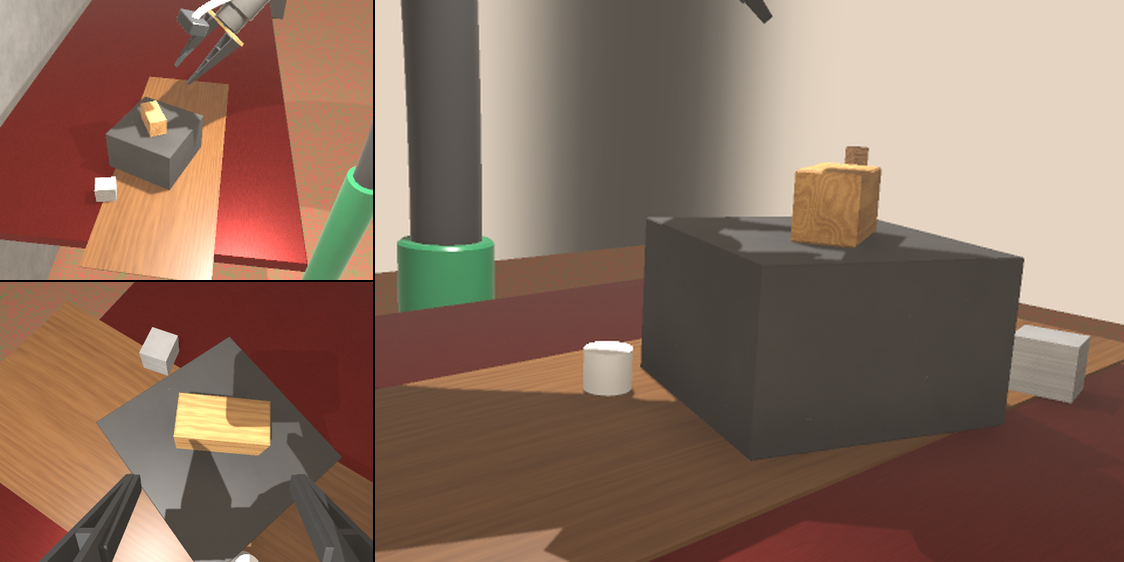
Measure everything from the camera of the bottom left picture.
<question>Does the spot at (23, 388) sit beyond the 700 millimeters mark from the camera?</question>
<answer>no</answer>
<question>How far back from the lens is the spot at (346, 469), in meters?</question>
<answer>It's roughly 0.317 meters from the lens.</answer>
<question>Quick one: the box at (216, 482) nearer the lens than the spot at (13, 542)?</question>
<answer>yes</answer>
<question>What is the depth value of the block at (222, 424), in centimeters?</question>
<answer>Its depth is about 19.5 centimeters.</answer>
